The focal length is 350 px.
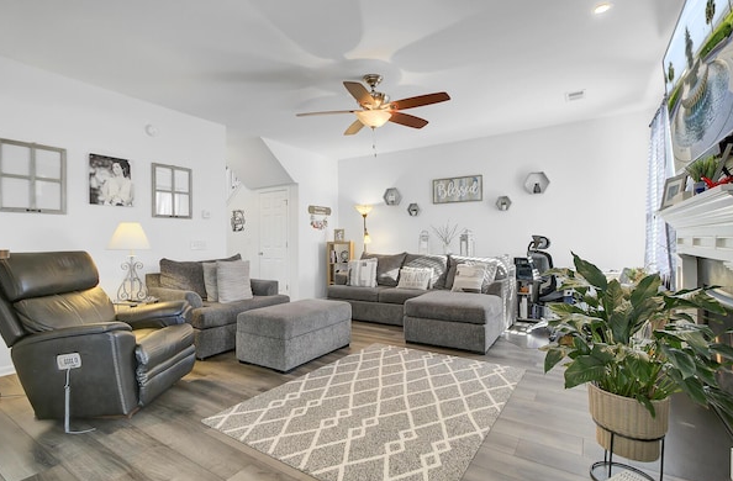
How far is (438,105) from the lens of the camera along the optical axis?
4150 millimetres

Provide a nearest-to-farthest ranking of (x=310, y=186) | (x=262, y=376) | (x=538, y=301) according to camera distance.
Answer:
(x=262, y=376) → (x=538, y=301) → (x=310, y=186)

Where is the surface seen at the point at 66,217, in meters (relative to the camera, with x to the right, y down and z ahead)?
(-2.90, -0.22, 3.35)

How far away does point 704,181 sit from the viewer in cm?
217

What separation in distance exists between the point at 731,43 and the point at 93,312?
4.12 meters

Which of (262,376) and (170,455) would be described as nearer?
(170,455)

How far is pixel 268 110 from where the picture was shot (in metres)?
4.28

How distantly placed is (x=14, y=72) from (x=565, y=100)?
549 cm

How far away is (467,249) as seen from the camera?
219 inches

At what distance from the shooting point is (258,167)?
6088 mm

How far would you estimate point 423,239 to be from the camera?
6003 millimetres

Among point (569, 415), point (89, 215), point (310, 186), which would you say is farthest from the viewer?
point (310, 186)

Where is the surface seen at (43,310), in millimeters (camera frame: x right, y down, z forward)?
(-2139, 461, 2297)

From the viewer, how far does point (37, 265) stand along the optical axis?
7.83ft

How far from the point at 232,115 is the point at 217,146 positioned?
55cm

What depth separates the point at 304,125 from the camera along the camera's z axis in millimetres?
4820

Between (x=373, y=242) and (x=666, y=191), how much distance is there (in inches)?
171

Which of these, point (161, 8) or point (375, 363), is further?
point (375, 363)

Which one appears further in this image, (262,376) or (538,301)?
(538,301)

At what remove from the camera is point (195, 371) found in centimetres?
304

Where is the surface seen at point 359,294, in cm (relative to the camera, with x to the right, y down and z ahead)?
(-10, 76, 501)

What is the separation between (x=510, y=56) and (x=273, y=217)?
462cm

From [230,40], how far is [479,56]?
6.77ft
